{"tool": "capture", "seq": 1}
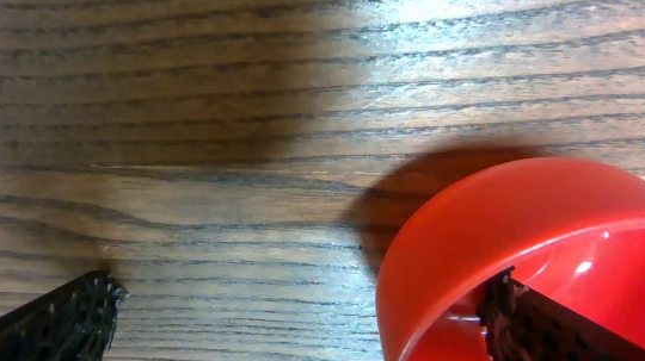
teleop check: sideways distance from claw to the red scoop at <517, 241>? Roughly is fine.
37 millimetres to the right
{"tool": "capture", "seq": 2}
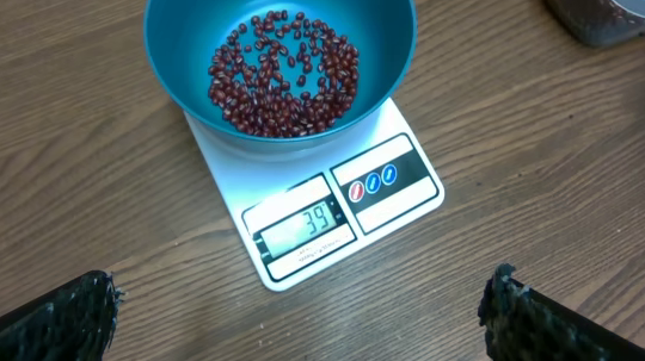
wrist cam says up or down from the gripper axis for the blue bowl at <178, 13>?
Up
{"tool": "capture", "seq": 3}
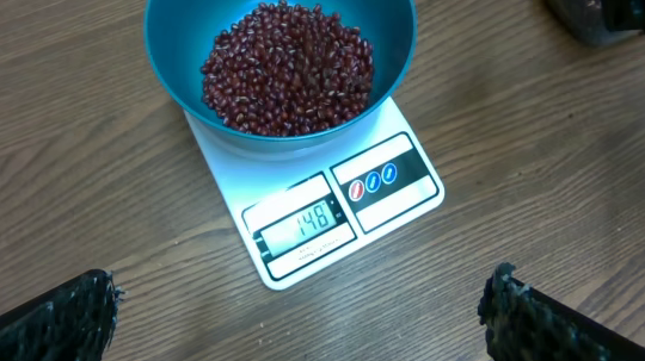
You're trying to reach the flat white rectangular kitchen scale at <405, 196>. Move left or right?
Right
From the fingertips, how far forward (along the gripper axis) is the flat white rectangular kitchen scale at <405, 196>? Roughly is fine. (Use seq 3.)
~181 millimetres
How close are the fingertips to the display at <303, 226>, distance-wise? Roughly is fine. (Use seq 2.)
~188 millimetres
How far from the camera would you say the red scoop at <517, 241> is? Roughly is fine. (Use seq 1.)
~66 millimetres
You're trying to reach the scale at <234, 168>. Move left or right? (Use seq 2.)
Left
